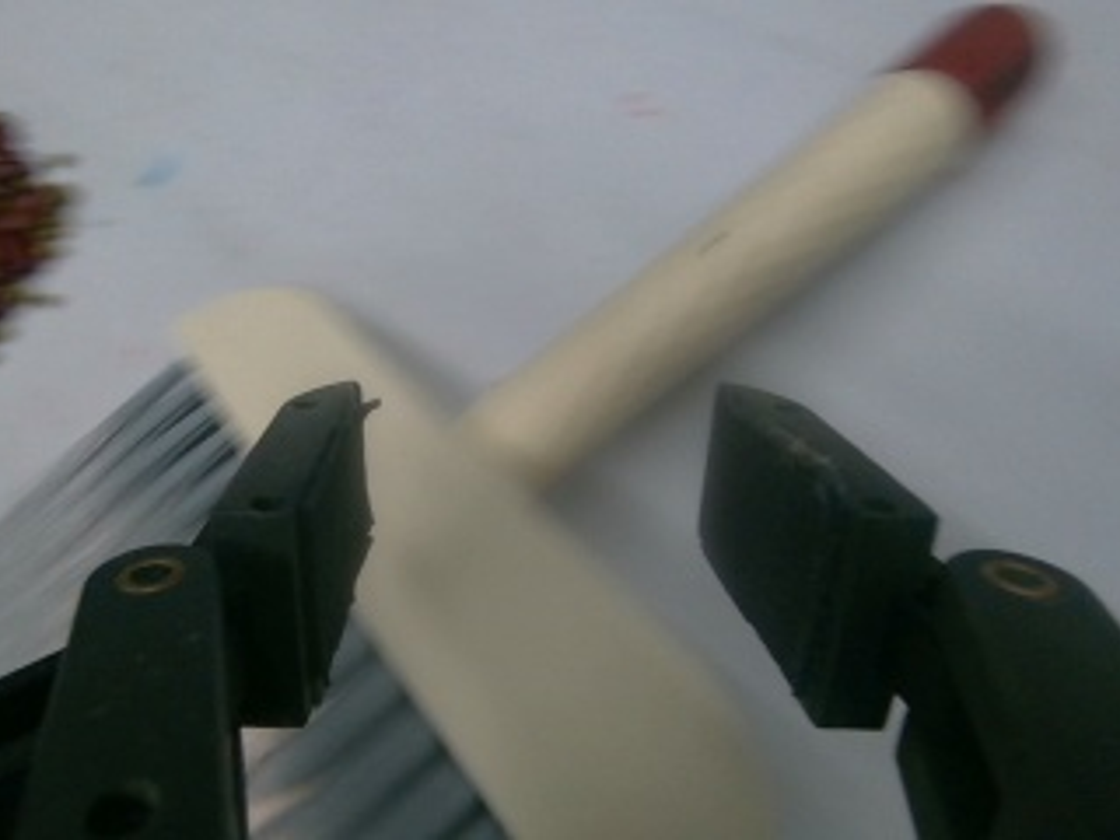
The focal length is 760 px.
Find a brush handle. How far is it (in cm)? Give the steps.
Location: (880, 152)
Endpoints: (728, 205), (795, 289)
Span in pixels = √((795 − 728)² + (289 − 205)²) = 107 px
Real span ≈ 2.3 cm
Distance from the camera = focal length × real span / span in pixels = 760 × 2.3 / 107 = 16.3 cm
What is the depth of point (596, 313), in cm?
16.1
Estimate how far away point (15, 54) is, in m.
0.27
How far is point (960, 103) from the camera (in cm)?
16.0
